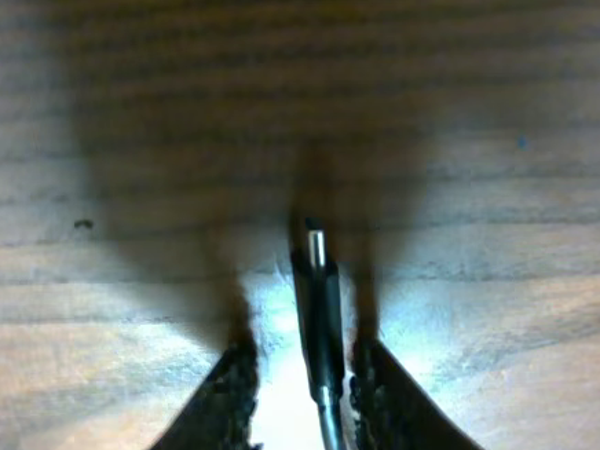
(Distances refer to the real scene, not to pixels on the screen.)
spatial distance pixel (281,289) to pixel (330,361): 18 mm.
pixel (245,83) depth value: 64 mm.
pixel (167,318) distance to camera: 87 mm.
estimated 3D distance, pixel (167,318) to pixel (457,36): 70 mm.
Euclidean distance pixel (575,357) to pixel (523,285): 26 mm.
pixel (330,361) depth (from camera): 88 mm.
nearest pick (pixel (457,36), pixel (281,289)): Pixel (457,36).
